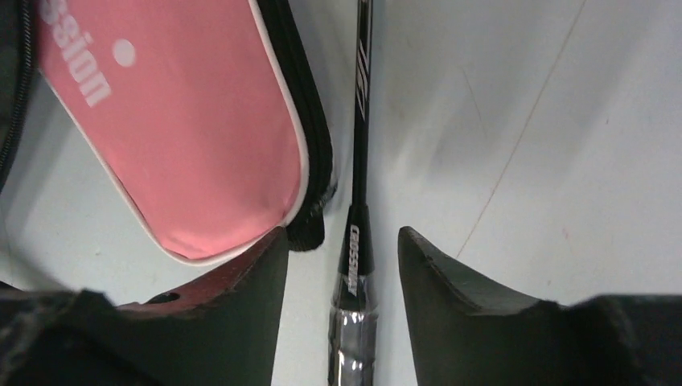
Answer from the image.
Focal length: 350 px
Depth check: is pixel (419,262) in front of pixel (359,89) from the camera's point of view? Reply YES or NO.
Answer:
YES.
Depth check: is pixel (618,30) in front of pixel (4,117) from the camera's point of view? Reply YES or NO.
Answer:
YES.
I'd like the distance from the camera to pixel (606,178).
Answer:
15.6 cm.
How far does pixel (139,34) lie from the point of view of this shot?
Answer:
13.9 cm.
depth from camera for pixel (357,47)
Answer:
15.9 cm.
